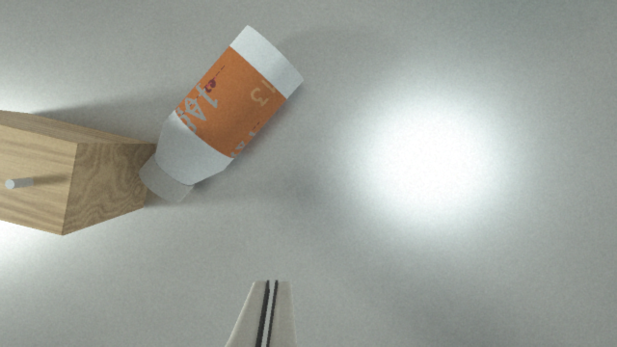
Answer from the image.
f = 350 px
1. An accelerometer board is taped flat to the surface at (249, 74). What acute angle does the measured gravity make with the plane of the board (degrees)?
83
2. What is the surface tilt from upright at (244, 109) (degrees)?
57
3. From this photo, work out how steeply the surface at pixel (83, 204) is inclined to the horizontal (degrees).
90
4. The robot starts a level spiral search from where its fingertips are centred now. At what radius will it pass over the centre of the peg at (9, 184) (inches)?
4.8
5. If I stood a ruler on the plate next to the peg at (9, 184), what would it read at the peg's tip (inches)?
0.4
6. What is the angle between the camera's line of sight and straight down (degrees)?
5
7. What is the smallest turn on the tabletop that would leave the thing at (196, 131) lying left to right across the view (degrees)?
48
